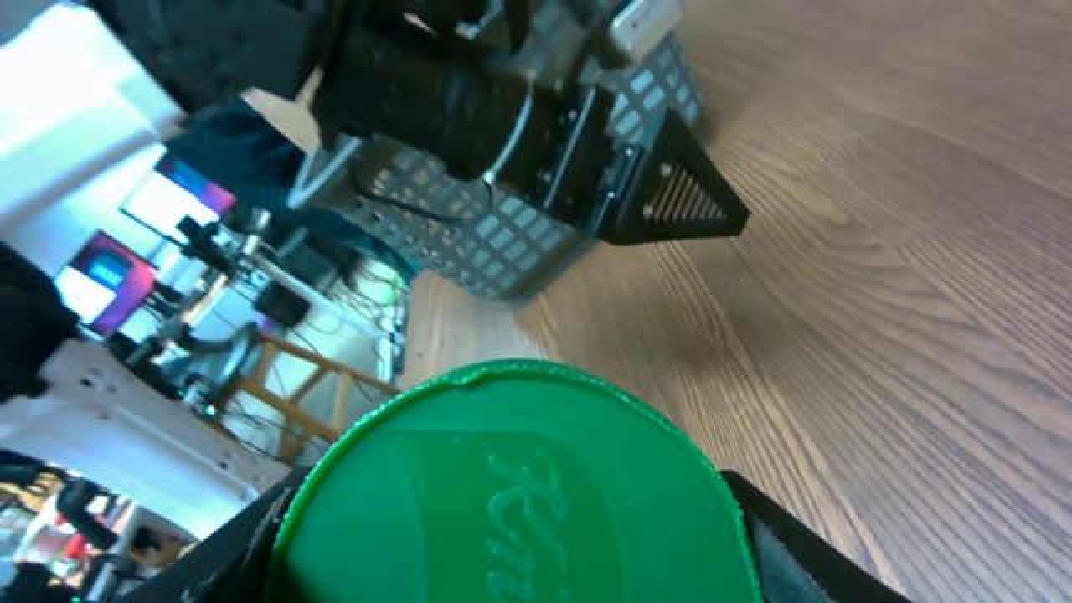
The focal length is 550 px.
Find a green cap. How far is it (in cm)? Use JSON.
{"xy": [503, 486], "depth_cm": 7.4}
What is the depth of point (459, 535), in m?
0.072
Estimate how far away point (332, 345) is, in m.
3.230
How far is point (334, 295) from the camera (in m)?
3.392
